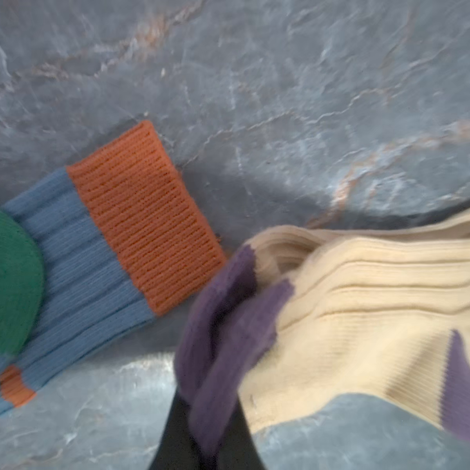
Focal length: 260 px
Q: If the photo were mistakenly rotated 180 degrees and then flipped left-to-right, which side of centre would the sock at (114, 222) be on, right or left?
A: left
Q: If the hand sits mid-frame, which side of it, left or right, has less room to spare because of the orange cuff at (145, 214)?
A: left
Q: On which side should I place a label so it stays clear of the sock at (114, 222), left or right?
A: right
